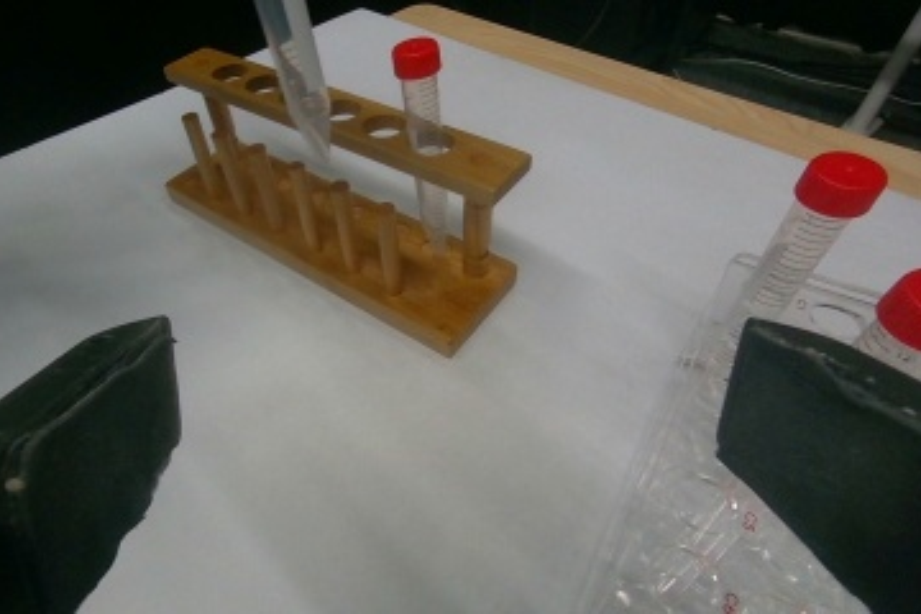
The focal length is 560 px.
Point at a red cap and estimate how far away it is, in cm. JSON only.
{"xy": [840, 185], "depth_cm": 16.7}
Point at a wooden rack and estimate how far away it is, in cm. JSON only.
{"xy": [397, 272], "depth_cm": 28.8}
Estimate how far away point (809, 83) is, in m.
1.605
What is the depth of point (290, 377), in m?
0.287
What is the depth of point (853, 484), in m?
0.066
